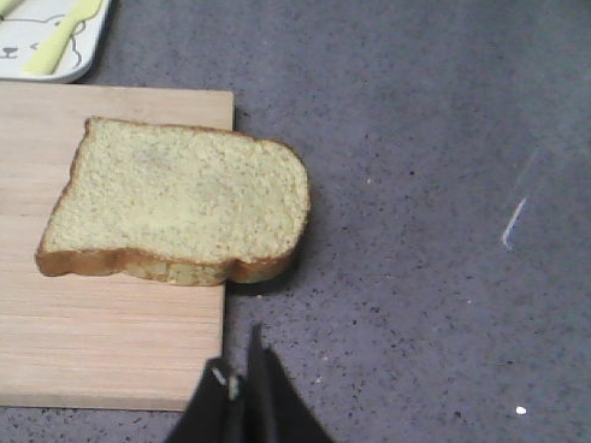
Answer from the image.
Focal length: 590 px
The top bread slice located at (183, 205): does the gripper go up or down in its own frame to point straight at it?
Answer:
Down
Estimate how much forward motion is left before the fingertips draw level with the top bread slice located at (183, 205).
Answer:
22.3 cm
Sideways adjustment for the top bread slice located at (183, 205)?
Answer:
Left: 3.2 cm
